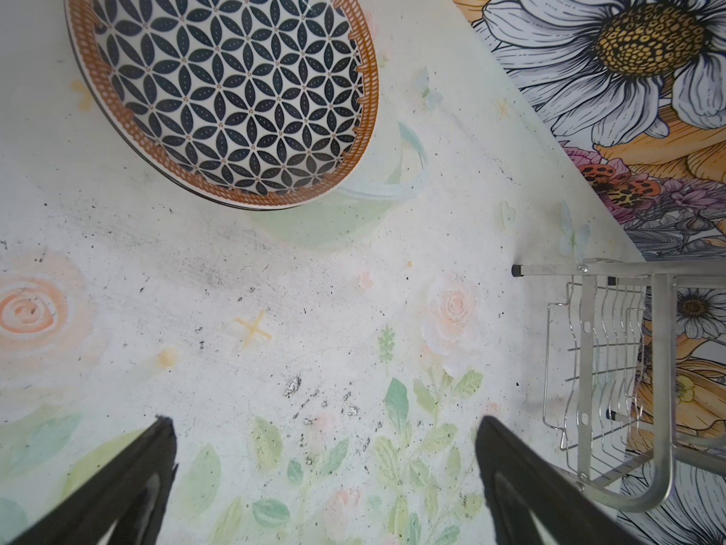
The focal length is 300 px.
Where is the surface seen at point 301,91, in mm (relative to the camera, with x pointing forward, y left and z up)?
(242, 52, 139)

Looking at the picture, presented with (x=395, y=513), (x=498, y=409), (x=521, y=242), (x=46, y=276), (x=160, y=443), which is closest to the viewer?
(x=160, y=443)

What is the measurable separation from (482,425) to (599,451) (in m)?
0.676

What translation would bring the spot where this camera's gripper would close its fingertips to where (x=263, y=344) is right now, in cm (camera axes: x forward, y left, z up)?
(15.1, 7.1, -0.7)

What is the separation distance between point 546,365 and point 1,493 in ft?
1.936

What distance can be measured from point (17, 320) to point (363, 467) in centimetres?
29.0

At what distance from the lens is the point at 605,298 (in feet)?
2.054

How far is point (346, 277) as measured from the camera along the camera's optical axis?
0.962 ft

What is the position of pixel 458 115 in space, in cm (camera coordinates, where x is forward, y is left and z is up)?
(39.0, -11.5, 18.2)

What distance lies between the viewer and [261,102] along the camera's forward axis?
0.733ft

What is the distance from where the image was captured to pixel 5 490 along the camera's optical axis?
15.7 centimetres

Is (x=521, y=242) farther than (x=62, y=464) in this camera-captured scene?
Yes

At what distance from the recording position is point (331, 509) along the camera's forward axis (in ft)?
0.930

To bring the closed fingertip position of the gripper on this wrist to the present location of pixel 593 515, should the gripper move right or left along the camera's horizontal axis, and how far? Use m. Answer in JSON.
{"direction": "right", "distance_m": 0.057}

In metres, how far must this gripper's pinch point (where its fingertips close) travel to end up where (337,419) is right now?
0.209

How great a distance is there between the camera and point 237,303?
0.764ft

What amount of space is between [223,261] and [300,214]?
0.076 meters

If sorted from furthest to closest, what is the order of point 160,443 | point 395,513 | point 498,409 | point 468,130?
point 498,409 > point 468,130 > point 395,513 > point 160,443

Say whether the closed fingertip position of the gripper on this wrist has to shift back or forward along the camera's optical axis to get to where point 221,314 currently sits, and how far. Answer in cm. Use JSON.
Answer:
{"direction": "forward", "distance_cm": 13.1}

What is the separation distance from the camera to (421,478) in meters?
0.350

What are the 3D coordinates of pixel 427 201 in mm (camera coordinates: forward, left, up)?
(357, -71, 76)

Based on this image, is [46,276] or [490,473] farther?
[46,276]

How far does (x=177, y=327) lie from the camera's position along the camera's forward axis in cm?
20.8

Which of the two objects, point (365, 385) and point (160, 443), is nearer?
point (160, 443)

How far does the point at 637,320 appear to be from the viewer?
0.712m

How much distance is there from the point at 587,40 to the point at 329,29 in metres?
0.340

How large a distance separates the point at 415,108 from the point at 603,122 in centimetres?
33.1
